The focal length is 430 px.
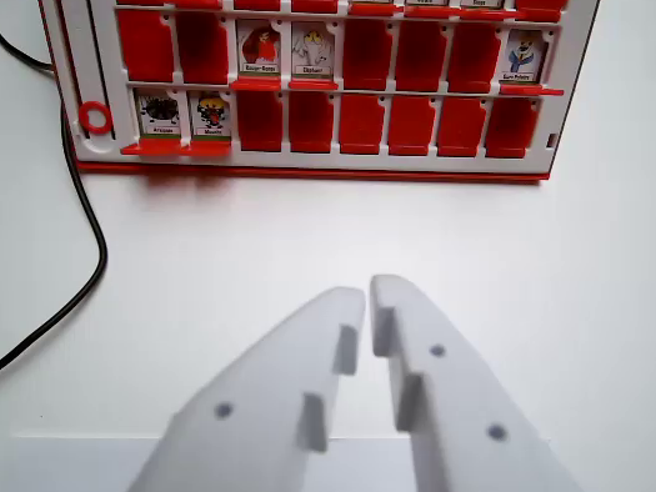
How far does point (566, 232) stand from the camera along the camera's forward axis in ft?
0.931

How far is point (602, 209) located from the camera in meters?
0.291

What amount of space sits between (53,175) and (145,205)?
0.063 meters

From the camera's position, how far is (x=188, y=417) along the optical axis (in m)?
0.060

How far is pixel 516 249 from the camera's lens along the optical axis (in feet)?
0.911

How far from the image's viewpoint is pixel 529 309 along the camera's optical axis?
0.867 feet

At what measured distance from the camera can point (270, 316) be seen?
25.4 centimetres

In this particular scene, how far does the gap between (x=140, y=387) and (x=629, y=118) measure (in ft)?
1.228

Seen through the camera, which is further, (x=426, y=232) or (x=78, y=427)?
(x=426, y=232)

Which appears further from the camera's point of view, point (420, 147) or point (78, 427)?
point (420, 147)

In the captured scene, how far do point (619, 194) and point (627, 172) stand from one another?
0.019m

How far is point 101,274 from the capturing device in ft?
0.844

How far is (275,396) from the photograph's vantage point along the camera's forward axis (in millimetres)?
64

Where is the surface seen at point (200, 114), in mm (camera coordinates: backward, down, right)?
(-268, -82, -79)

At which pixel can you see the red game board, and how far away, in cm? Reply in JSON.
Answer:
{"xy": [319, 75], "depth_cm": 25.9}

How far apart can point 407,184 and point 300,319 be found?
224 millimetres

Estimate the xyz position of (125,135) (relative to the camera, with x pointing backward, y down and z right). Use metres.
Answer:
(-0.264, -0.068, -0.123)
